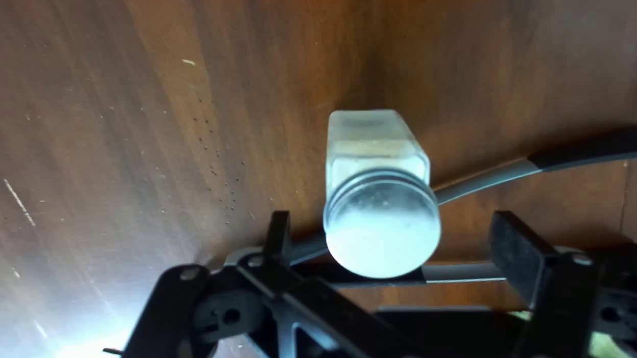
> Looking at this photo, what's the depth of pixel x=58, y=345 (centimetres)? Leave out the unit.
31.6
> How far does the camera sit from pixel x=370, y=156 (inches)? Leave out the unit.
5.9
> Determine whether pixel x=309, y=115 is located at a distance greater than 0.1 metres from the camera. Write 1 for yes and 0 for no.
1
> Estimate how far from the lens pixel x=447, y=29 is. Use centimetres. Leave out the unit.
20.4
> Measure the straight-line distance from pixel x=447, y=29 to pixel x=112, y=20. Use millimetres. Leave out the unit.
183
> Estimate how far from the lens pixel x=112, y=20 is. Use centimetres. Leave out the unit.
20.7
